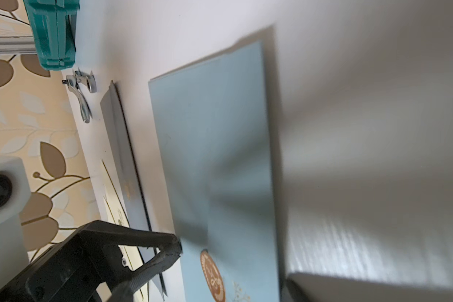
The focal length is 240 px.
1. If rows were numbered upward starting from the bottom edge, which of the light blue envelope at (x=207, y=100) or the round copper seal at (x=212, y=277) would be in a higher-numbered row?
The light blue envelope
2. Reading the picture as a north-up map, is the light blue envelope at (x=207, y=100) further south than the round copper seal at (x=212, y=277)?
No
